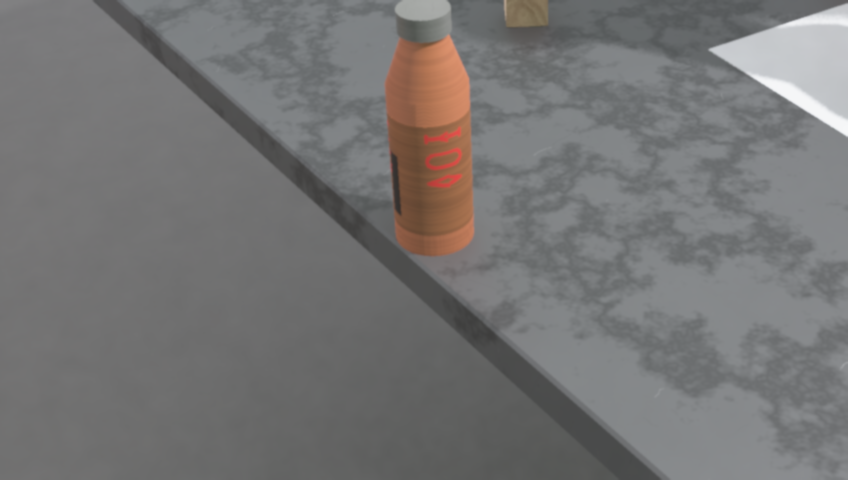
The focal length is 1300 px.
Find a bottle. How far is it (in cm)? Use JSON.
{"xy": [429, 132], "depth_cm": 71.7}
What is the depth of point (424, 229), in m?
0.76
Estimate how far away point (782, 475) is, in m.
0.61
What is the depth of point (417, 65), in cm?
70.1
